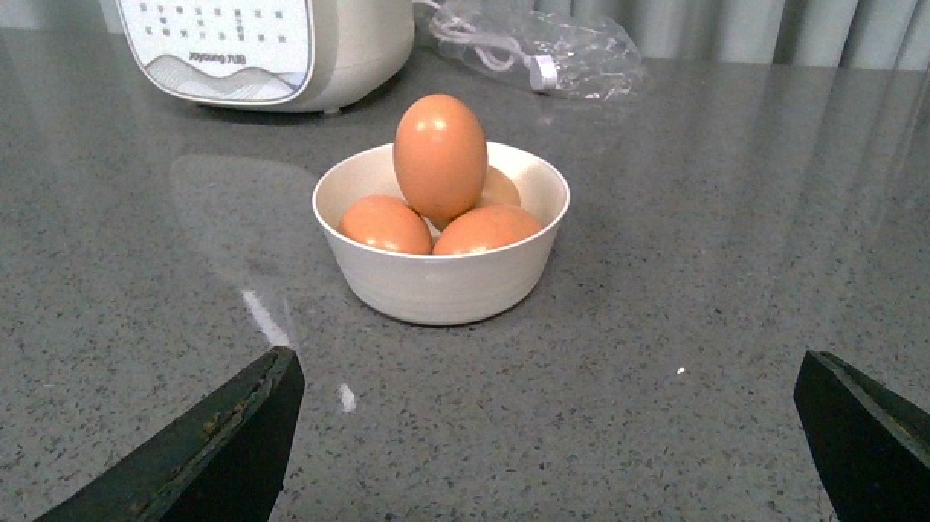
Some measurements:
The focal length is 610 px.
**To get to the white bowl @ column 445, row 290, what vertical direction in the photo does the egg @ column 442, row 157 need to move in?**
Down.

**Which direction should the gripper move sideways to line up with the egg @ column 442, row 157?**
Left.

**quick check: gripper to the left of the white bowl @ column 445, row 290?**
No.

